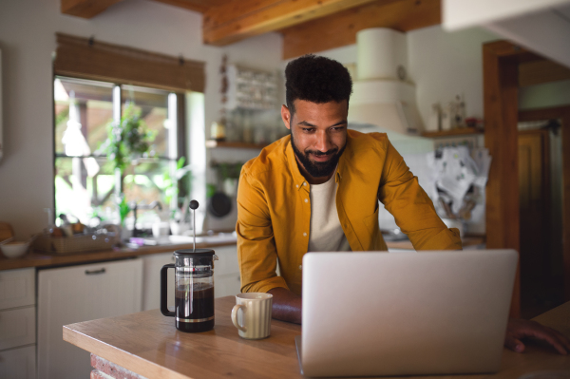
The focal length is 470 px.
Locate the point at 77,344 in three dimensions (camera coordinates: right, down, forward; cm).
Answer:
(-51, 38, 114)

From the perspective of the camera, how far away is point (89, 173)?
356cm

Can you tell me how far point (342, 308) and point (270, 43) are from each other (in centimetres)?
427

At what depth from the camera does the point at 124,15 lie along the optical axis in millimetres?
3615

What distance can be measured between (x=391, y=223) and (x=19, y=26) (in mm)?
3229

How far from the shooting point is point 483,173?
3.55 meters

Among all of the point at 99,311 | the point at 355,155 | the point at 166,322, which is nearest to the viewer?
the point at 166,322

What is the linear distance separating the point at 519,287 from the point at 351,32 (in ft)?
8.59

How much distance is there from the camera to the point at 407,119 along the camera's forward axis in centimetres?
378

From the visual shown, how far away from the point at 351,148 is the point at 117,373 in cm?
99

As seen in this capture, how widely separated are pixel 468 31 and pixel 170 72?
2.43 m

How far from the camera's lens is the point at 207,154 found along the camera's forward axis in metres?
4.14

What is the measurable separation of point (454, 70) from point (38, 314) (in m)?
3.43

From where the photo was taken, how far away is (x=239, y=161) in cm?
443

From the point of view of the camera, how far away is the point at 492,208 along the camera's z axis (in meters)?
3.53

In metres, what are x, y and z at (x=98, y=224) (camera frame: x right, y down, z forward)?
(-1.31, 0.25, 3.26)

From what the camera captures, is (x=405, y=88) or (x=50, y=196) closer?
(x=50, y=196)

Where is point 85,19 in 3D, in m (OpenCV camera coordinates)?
(-1.45, -1.24, 3.39)

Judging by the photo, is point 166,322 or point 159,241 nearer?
point 166,322

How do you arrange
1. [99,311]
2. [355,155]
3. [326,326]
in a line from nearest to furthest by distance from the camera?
1. [326,326]
2. [355,155]
3. [99,311]

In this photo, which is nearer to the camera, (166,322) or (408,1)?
(166,322)

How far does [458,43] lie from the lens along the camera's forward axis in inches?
148

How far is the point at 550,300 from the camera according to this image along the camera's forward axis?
509 centimetres
